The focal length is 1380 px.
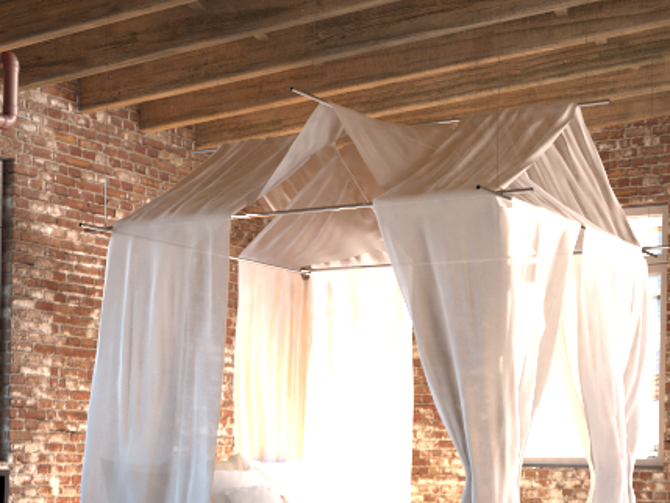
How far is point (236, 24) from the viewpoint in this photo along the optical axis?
762cm

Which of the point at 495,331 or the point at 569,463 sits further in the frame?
the point at 569,463

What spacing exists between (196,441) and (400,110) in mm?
3214

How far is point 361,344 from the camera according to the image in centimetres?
846

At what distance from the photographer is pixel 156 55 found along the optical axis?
7938mm

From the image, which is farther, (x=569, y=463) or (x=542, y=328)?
(x=569, y=463)

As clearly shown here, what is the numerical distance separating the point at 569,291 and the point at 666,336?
1.77m

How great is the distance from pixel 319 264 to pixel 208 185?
1.44m

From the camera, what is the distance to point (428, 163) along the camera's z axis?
21.9ft

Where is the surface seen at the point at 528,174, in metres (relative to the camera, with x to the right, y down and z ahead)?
(1.01, -0.40, 7.31)

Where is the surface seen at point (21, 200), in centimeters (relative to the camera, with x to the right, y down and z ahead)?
(-188, -29, 850)

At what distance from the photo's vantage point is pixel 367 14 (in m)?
7.89

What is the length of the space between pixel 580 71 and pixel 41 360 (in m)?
3.69

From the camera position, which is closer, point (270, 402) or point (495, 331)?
point (495, 331)

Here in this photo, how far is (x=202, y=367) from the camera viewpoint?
22.1ft

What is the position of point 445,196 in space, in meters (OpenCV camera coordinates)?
(0.49, -0.24, 6.15)

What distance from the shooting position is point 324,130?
7.00 metres

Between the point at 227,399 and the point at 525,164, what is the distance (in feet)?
14.2

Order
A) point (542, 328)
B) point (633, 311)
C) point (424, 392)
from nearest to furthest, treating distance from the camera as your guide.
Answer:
1. point (542, 328)
2. point (633, 311)
3. point (424, 392)

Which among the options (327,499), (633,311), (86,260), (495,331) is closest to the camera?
(495,331)

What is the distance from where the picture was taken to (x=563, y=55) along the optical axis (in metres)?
8.51

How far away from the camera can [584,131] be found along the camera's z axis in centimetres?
693

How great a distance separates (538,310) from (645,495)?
11.0 feet
